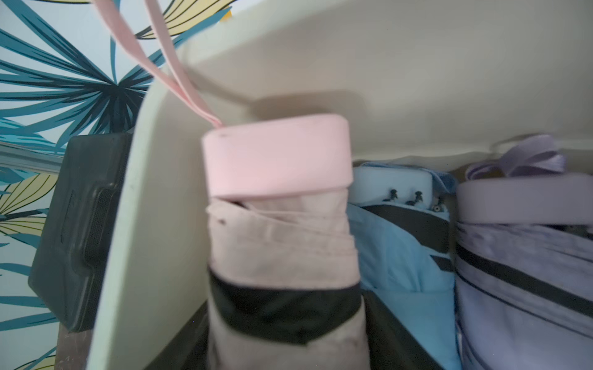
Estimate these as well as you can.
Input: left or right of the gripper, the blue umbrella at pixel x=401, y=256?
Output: Right.
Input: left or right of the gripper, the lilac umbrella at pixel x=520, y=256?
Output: Right.
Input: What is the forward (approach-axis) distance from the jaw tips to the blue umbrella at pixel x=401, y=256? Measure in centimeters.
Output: About 2.2 cm.
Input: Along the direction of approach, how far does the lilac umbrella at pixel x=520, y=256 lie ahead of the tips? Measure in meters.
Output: About 0.014 m.
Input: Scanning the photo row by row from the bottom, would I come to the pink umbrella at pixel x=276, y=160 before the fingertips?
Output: No.
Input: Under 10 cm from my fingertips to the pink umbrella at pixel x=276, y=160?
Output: Yes.
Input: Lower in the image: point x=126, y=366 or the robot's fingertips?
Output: Point x=126, y=366.
